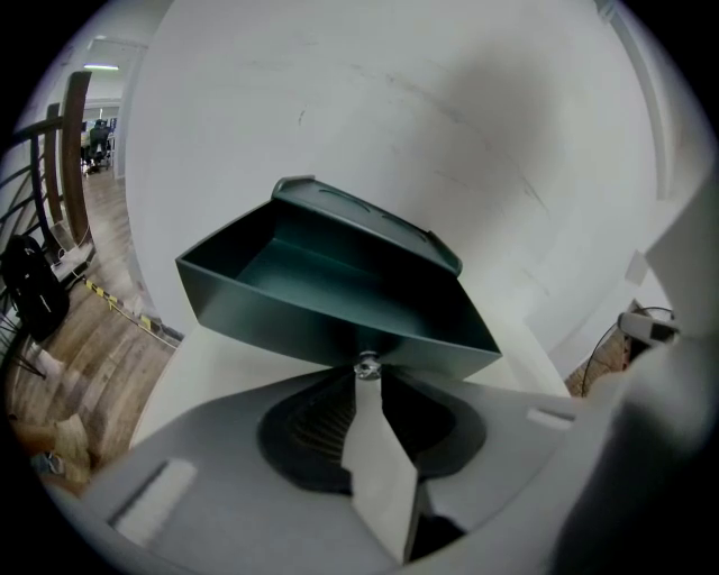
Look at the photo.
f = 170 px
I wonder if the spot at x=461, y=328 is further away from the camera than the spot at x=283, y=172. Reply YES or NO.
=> NO
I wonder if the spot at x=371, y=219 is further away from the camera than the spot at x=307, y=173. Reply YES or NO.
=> NO
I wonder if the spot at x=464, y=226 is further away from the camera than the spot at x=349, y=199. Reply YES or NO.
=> YES
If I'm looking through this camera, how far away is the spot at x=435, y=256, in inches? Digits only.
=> 8.1
